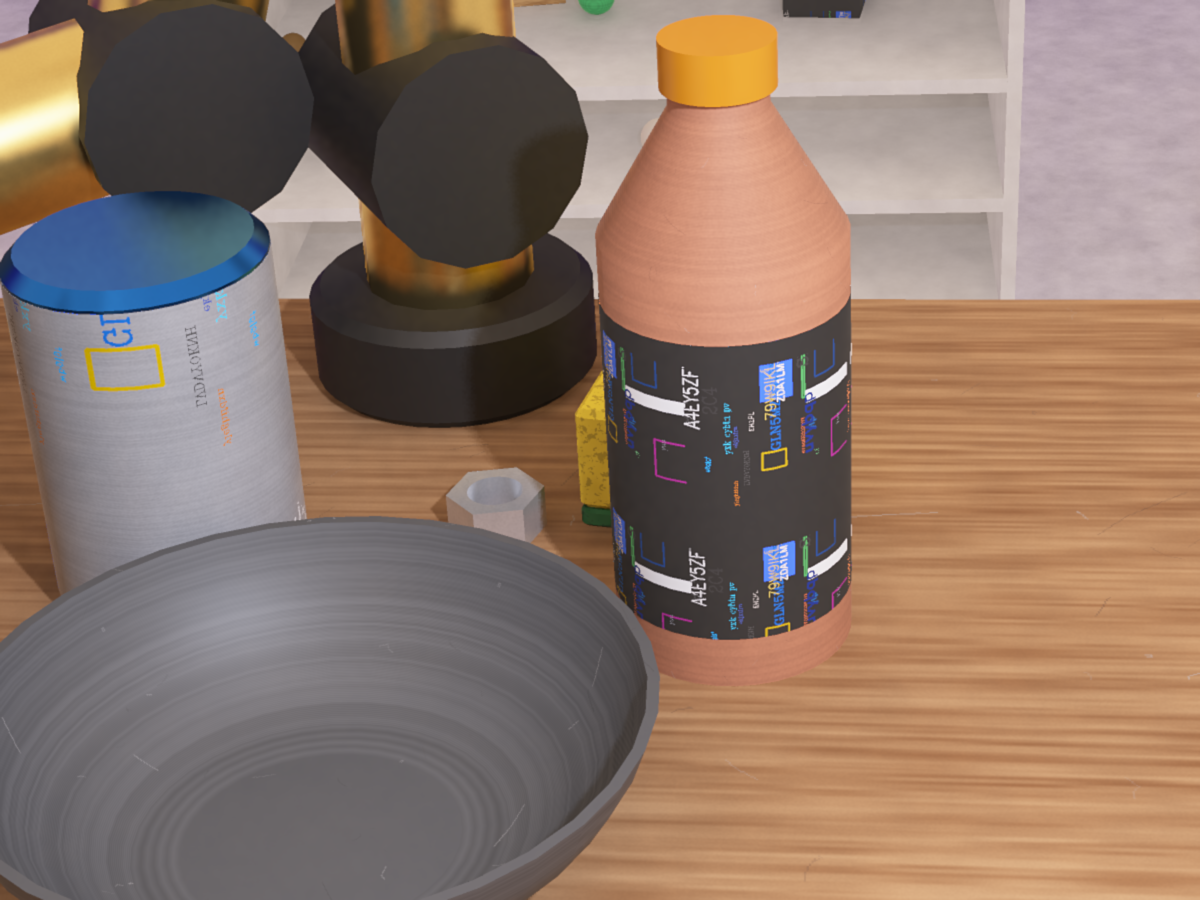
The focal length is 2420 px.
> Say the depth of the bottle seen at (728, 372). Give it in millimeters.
606
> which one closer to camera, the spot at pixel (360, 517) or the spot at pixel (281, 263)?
spot at pixel (360, 517)
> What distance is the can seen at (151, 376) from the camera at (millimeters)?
642
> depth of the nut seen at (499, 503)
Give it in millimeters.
736
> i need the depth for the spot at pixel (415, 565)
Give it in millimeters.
648
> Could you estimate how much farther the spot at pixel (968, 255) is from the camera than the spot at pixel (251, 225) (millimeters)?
2084
